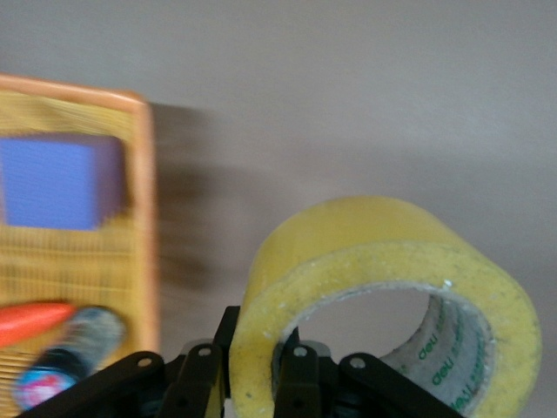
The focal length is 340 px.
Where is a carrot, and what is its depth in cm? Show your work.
Location: (30, 320)
Edge pixels: (34, 302), (39, 334)
Apparent size = sqrt((39 - 34)^2 + (334 - 302)^2) = 32 px
True size ≈ 2.9 cm
Distance = focal length * true size / apparent size = 340 * 2.9 / 32 = 30.8 cm
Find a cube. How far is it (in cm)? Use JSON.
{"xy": [57, 182], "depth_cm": 22.3}
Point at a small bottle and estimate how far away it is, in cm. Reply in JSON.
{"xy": [66, 356], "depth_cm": 25.1}
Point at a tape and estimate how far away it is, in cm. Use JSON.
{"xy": [384, 253], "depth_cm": 10.3}
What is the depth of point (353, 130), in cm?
29.6
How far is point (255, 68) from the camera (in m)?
0.277
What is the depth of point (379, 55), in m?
0.281
